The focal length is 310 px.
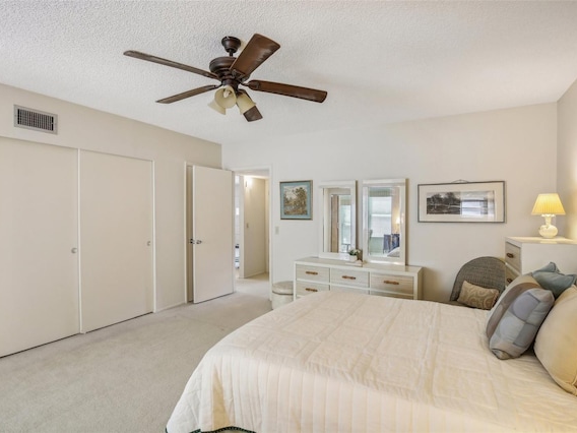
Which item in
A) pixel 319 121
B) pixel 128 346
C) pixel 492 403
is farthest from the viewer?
pixel 319 121

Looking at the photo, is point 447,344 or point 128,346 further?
point 128,346

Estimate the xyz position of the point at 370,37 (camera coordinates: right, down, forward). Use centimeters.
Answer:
(52, -114, 197)

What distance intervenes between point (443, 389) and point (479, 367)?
288 mm

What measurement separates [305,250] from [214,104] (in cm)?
275

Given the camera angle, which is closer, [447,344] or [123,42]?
[447,344]

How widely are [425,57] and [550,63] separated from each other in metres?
0.96

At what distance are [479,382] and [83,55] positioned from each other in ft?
10.0

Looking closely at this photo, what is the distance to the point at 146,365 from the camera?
2.66 meters

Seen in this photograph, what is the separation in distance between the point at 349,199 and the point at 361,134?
2.80 feet

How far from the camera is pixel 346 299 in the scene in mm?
2451

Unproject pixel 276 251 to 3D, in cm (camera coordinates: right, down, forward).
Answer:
(-18, 53, 469)

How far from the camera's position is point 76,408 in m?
2.09

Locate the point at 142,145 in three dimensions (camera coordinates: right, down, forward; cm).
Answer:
(-185, -90, 395)

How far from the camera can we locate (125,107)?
3.33m

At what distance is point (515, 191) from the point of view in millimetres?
3228

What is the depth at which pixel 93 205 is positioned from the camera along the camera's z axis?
3475 millimetres

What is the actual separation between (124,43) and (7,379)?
2.70m

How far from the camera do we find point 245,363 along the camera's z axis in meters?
1.48

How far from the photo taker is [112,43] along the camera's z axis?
2059 millimetres

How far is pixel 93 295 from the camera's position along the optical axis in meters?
3.48

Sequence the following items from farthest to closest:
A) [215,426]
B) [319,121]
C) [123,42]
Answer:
[319,121] > [123,42] > [215,426]

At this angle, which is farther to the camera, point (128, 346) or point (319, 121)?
point (319, 121)
